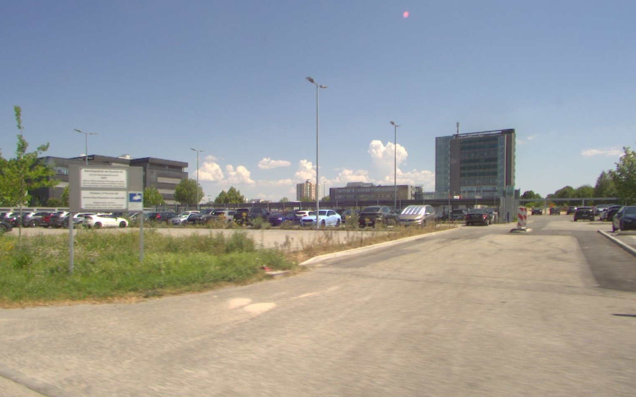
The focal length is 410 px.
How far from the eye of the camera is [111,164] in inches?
349

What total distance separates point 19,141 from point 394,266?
12.0 m

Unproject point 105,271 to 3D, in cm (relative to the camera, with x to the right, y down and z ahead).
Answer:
(-459, 152, 853)

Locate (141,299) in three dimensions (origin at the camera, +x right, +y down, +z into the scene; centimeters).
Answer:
(-322, 178, 719)

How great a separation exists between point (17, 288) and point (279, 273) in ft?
16.5

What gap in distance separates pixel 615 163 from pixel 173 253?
53590 mm

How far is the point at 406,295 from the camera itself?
277 inches

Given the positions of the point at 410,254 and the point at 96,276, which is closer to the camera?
the point at 96,276

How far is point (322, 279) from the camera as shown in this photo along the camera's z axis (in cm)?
860

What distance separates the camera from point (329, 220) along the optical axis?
31712mm

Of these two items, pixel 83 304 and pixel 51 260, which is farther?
pixel 51 260

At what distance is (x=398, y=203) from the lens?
1896 inches

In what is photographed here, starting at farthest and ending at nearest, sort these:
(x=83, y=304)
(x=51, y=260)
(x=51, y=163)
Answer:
(x=51, y=163) > (x=51, y=260) > (x=83, y=304)

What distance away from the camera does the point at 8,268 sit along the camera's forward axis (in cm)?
971

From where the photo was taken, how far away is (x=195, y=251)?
10.1 m

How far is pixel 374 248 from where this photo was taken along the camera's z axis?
592 inches

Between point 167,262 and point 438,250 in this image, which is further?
point 438,250

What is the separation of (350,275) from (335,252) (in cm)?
371

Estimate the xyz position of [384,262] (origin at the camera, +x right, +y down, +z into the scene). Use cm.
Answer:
(180, 168, 1109)

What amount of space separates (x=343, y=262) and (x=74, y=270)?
664 cm

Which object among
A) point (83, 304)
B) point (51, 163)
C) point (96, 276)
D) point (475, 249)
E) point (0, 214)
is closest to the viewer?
point (83, 304)

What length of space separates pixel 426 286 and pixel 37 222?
47.1 meters

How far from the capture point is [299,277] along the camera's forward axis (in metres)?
8.96
